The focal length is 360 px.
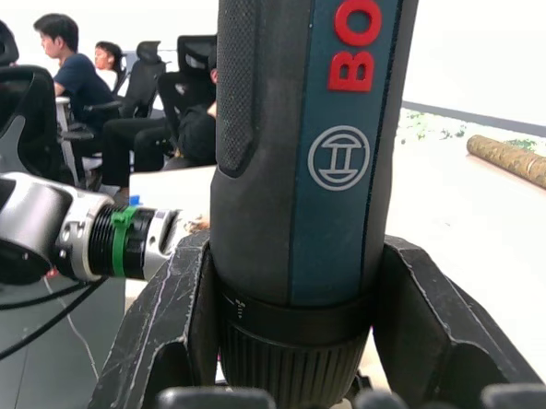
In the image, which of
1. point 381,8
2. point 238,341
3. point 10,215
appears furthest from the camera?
point 10,215

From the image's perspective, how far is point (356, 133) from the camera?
61 mm

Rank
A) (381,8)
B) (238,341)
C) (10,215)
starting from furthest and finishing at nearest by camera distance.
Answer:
1. (10,215)
2. (238,341)
3. (381,8)

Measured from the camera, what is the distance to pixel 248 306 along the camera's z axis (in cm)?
7.2

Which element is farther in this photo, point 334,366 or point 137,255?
point 137,255

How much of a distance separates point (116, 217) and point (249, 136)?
0.21 meters

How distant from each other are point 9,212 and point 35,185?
25 mm

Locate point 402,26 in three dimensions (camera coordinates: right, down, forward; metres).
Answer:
(0.021, -0.029, 0.059)

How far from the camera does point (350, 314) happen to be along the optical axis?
0.245 feet

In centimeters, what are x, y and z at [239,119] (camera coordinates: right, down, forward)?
(-0.6, -1.5, 6.3)

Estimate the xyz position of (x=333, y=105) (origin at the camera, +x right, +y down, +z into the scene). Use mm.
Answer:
(10, -16, 59)

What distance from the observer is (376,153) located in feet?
0.21

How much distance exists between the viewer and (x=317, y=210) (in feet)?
0.21

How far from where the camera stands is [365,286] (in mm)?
75

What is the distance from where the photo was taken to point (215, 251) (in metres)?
0.07

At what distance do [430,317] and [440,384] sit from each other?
0.037ft

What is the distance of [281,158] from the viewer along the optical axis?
0.06 meters

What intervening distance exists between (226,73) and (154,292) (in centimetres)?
4.1

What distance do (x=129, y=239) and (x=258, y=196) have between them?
0.21 meters

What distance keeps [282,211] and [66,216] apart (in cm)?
24.3

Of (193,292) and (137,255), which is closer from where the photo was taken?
(193,292)

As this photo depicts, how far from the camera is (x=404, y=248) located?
0.256ft
